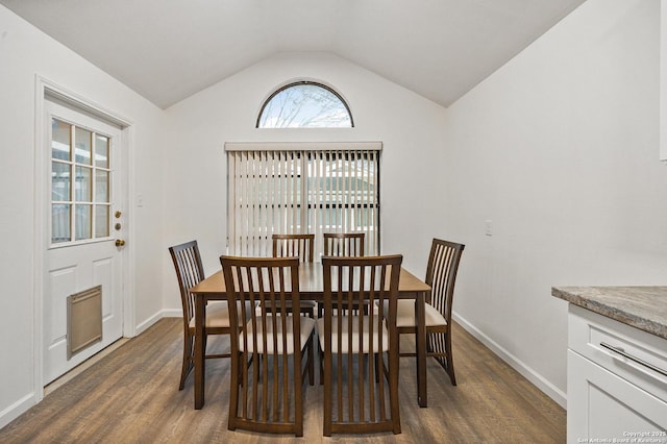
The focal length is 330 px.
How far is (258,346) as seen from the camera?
1801 mm

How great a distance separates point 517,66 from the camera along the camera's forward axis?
7.95 feet

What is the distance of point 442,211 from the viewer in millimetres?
3758

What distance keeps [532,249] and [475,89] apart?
163 cm

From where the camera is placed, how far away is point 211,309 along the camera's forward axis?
225 cm

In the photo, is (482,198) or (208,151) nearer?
(482,198)

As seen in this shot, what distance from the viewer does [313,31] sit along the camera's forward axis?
3312 millimetres

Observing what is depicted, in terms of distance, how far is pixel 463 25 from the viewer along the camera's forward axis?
8.02ft

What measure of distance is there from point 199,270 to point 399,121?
265 centimetres

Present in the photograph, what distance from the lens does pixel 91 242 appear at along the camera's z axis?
8.59 ft

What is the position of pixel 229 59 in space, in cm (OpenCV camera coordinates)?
(-107, -167, 340)

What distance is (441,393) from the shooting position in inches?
82.4

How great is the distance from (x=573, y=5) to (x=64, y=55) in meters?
3.19

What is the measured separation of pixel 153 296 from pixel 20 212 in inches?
70.2

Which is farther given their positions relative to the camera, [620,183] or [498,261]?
[498,261]

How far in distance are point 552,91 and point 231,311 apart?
2290 mm

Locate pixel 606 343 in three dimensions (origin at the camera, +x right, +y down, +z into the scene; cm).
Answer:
(83, 37, 100)

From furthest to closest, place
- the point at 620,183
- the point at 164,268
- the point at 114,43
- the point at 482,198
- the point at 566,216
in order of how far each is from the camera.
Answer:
the point at 164,268 → the point at 482,198 → the point at 114,43 → the point at 566,216 → the point at 620,183

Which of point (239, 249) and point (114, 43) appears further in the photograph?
point (239, 249)

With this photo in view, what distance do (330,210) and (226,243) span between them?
1.23m

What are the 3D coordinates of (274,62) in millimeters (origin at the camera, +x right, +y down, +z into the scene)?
(-669, -1819, 3762)

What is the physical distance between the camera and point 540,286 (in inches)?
85.4

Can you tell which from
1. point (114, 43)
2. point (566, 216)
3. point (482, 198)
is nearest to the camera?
point (566, 216)
